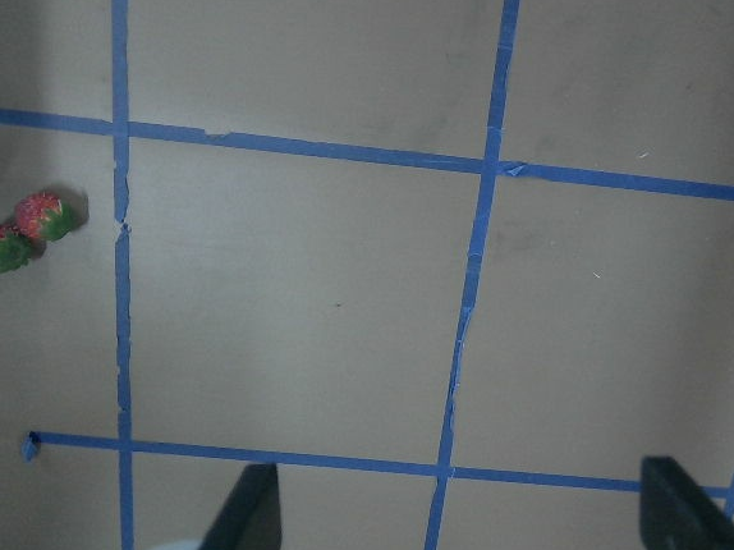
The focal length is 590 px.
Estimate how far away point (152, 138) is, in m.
0.387
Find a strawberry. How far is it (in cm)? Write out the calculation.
Position in the image: (44, 216)
Opposite edges: (27, 235), (60, 201)
Apparent span = sqrt((60 - 27)^2 + (235 - 201)^2) = 47 px
Physical span ≈ 2.9 cm
Depth = focal length * physical span / apparent span = 590 * 2.9 / 47 = 36.4 cm
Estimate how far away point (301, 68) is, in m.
0.378
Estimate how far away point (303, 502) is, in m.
0.466
